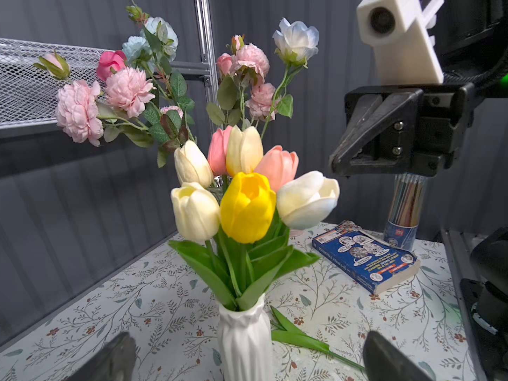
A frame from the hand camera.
Operator: Measuring how far the blue-covered book at column 380, row 265 is from the white ceramic vase at column 245, row 341, with the tape's end hooked on the white ceramic vase at column 245, row 341, which way does the tape run across the photo: left or right?
Robot: Right
Operator: If the blue-covered book at column 380, row 265 and the pink tulip at column 219, row 137 were accidentally swapped, on which side of the blue-covered book at column 380, row 265 would the pink tulip at column 219, row 137 then be, left or right?
Robot: Right
Operator: If the arm drove the camera straight at either of the white ceramic vase at column 245, row 341 or the yellow tulip at column 250, row 198 at the same speed, which would leave less time to stop before impact?
Robot: The yellow tulip
